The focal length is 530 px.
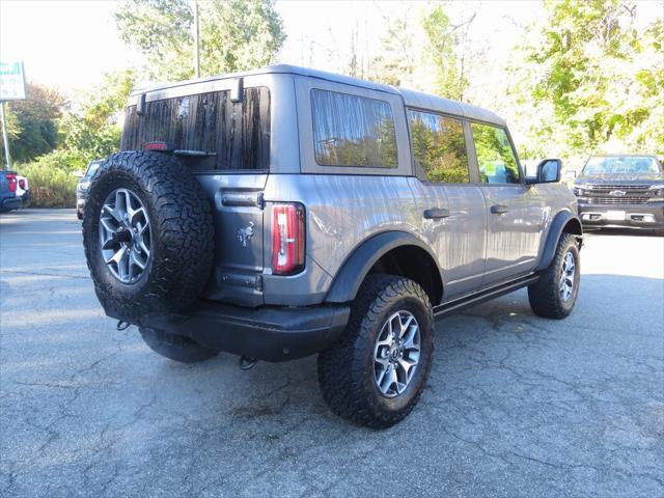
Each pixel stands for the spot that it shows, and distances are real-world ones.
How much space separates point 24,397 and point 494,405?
296cm

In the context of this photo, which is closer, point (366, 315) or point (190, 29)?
point (366, 315)

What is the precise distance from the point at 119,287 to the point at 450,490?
1.91 meters

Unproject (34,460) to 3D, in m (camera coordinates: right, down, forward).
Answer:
(-1.49, 1.06, 2.64)

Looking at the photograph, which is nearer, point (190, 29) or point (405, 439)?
point (405, 439)

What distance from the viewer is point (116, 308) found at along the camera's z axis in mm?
2912

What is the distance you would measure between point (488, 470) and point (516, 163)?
2.82 metres

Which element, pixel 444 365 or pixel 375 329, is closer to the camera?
pixel 375 329

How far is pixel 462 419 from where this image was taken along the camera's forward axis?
3098 mm

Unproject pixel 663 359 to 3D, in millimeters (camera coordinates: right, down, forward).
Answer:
(2560, 853, 4074)

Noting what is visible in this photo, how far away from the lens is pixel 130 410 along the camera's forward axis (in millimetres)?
3189

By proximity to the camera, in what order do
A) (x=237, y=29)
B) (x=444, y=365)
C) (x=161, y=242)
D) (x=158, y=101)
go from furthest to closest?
(x=237, y=29), (x=444, y=365), (x=158, y=101), (x=161, y=242)

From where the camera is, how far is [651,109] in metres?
15.7

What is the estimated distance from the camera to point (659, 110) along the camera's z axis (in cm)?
1519

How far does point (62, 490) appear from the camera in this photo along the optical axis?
7.85 feet

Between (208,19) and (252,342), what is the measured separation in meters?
33.3

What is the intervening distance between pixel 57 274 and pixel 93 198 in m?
4.85

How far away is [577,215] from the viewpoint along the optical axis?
532cm

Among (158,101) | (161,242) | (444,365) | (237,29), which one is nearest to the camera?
(161,242)

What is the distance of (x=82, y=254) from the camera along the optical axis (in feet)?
28.9

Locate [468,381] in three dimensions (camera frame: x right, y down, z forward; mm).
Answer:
(947, 918, 3662)

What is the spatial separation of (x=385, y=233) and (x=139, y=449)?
1741 millimetres

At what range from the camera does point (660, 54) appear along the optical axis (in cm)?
1478
